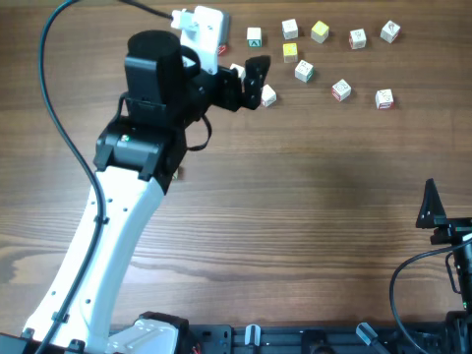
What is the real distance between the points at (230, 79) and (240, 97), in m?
0.04
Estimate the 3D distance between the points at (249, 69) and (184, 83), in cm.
10.6
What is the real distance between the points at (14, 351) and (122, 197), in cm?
16.1
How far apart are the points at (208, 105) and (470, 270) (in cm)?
44.7
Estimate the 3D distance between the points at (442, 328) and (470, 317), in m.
0.09
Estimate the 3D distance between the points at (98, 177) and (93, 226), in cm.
5.4
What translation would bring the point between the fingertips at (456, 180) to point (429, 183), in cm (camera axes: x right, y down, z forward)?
-5.0, 0.5, -1.6
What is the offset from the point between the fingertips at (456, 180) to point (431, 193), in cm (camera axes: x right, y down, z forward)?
-5.1, 2.0, -2.9
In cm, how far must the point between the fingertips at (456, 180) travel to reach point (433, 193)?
6.4
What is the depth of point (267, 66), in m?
0.65
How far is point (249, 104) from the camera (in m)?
0.63
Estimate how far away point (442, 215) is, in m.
0.68
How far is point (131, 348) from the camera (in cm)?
53.7
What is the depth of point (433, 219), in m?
0.68
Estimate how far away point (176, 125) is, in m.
0.52
